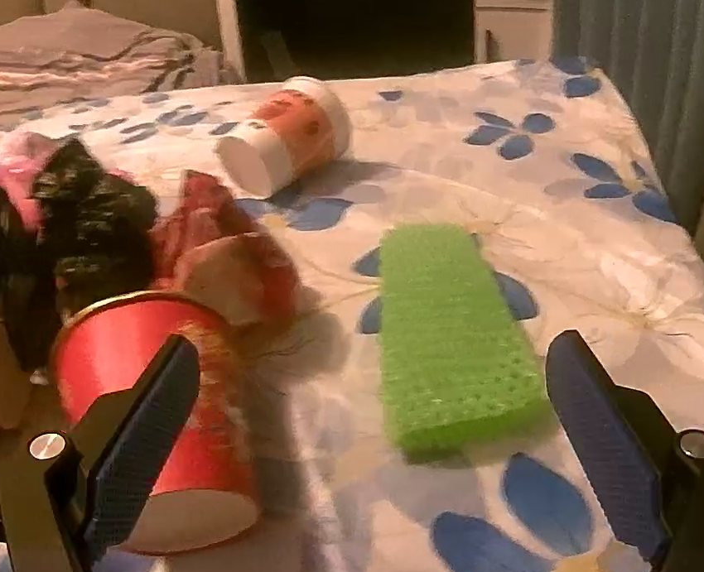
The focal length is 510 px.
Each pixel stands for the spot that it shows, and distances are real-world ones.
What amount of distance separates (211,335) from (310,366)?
0.059 m

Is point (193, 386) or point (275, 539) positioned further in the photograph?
point (275, 539)

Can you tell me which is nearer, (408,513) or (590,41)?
(408,513)

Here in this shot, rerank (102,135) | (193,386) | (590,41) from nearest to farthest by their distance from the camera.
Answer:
(193,386), (102,135), (590,41)

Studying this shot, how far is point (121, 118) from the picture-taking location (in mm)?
548

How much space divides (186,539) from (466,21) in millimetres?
1386

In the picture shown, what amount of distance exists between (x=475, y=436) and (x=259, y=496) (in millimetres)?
84

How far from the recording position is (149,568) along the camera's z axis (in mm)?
156

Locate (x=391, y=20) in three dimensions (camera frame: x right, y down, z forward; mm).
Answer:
(114, -782, 1367)

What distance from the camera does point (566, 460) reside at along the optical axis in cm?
18.0

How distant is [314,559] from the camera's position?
6.30 inches

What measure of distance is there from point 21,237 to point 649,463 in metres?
0.250

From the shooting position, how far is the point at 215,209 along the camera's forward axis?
219mm

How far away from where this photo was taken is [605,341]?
0.224 meters

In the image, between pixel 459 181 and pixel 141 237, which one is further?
pixel 459 181

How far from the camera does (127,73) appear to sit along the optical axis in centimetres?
123.8

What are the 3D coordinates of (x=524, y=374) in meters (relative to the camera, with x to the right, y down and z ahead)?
(0.066, 0.036, 0.190)

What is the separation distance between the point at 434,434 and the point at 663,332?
13.2cm

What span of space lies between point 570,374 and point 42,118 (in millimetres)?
744

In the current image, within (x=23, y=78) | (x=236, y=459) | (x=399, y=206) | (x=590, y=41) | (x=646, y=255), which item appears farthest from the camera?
(x=23, y=78)

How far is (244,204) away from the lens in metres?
0.358

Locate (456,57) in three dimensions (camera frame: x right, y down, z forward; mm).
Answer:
(296, -637, 1316)

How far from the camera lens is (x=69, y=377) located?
0.170 meters
